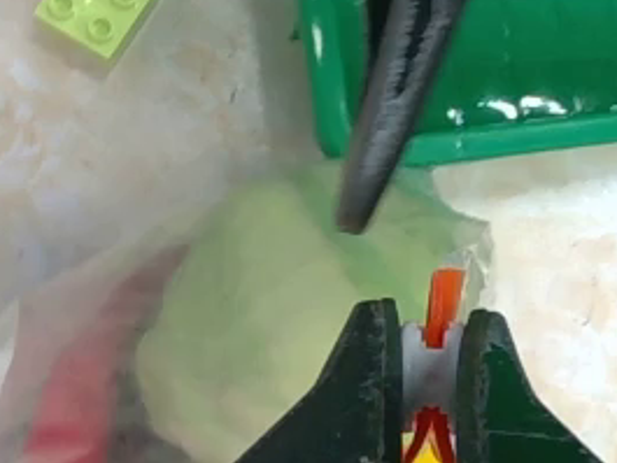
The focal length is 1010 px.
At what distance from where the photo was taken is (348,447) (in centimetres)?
9.3

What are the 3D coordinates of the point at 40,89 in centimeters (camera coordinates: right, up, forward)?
(-10.0, 5.4, 39.7)

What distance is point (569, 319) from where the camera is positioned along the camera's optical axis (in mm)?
421

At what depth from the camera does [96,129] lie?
1.310 feet

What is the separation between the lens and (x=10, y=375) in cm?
38.6

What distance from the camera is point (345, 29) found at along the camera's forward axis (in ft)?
1.34

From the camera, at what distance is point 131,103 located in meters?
0.40

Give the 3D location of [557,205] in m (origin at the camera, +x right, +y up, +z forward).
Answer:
(0.108, 0.011, 0.425)

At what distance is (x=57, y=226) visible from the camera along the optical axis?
393 mm

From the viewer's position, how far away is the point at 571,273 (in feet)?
1.39

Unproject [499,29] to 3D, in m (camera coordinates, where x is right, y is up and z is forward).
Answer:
(0.083, 0.088, 0.427)

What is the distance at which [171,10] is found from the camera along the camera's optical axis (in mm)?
409
